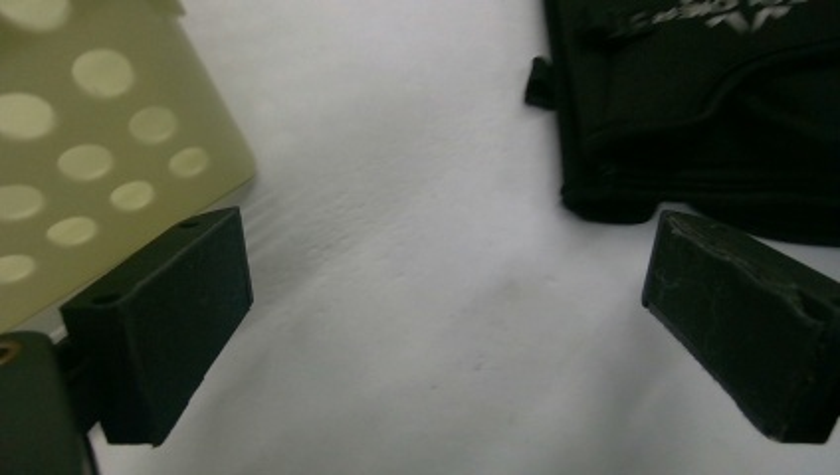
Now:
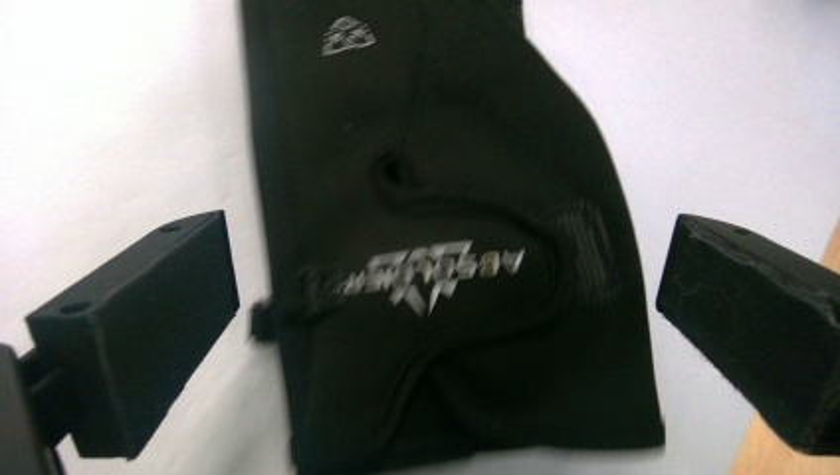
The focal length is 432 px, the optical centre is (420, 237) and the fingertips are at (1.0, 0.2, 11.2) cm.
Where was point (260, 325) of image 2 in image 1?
[539, 85]
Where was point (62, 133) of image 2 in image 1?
out of view
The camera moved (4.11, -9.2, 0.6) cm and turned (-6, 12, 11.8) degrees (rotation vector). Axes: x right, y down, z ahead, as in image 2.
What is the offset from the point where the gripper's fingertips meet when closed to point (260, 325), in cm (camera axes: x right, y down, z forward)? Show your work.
Match in image 1: (539, 85)
Lens distortion: small
Corrected for the turn = (539, 85) rotated by (6, -12, -11.8) degrees = (411, 25)
Shift in y = 25 - 325 = -300 px
Pixels from centre = 25 - 237 = -212 px
Depth = (focal length × move down - pixels from centre × move ahead) / shift = (432 × (-9.2) - (-212) × 0.6) / (-300) = (-3974.4 - (-127.2)) / (-300) = -3847.2 / (-300) = 12.8 cm
Right of the camera = (x - centre x) × depth / focal length = (260 - 420) × 12.8 / 432 = -4.7 cm
Down from the camera = (y - centre y) × depth / focal length = (325 - 237) × 12.8 / 432 = 2.6 cm
Offset = (right, down, depth) - fingertips = (-4.7, 2.6, 12.8) - (1.0, 0.2, 11.2) = (-5.7, 2.4, 1.6) cm
Between the fingers? no
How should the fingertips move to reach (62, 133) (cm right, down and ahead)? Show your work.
Match in image 1: out of view, so can't triangulate
Depth by eye ≈ 14.5 cm
Right of the camera ≈ -12.2 cm
Down from the camera ≈ -3.6 cm
Offset = (right, down, depth) - fingertips = (-12.2, -3.6, 14.5) - (1.0, 0.2, 11.2) = (-13.2, -3.8, 3.3) cm
Between the fingers? no
